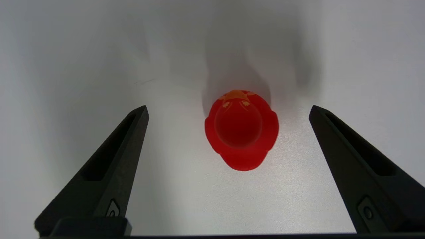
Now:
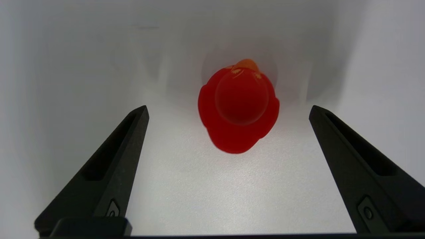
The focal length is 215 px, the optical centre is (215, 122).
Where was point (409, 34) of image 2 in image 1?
[382, 14]
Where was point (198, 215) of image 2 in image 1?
[236, 229]
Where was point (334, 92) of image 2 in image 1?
[327, 88]
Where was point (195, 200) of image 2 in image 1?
[230, 216]
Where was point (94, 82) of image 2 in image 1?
hidden
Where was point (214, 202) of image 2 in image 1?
[248, 214]
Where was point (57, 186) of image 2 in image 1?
hidden
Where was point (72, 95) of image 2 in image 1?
hidden
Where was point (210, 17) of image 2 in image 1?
[194, 58]
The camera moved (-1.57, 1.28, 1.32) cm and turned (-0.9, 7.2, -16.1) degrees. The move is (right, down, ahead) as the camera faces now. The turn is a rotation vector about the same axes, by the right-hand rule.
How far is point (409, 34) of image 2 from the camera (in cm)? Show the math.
Same point in image 1: (382, 14)
Lens distortion: small
With the camera's turn undone = (382, 14) rotated by (0.9, -7.2, 16.1) degrees = (364, 63)
Disparity in x = 364 - 409 = -45 px
Pixels from centre = 364 - 215 = 149 px
Depth = (focal length * move right - pixels from centre * move ahead) / disparity = (215 * (-1.57) - 149 * 1.32) / (-45) = (-337.55 - 196.68) / (-45) = -534.23 / (-45) = 11.9 cm
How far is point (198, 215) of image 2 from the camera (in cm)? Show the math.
Same point in image 1: (236, 229)
Lens distortion: small
With the camera's turn undone = (236, 229) rotated by (0.9, -7.2, 16.1) degrees = (179, 223)
Disparity in x = 179 - 198 = -19 px
Pixels from centre = 179 - 215 = -36 px
Depth = (focal length * move right - pixels from centre * move ahead) / disparity = (215 * (-1.57) - (-36) * 1.32) / (-19) = (-337.55 - (-47.52)) / (-19) = -290.03 / (-19) = 15.3 cm
